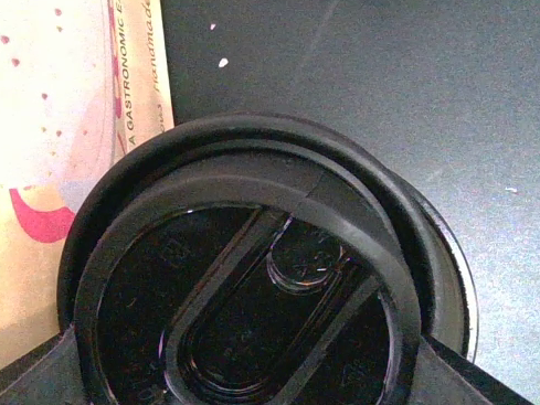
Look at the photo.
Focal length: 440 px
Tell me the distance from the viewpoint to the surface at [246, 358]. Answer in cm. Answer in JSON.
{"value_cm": 9.2}
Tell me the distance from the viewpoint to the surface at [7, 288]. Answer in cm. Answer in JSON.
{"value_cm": 8.6}
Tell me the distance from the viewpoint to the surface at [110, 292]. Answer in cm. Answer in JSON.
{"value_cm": 8.6}
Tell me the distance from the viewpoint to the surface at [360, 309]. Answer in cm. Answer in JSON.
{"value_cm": 8.7}
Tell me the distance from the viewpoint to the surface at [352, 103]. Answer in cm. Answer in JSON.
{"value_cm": 19.5}
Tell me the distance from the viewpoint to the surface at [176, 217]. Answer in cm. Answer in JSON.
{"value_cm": 8.4}
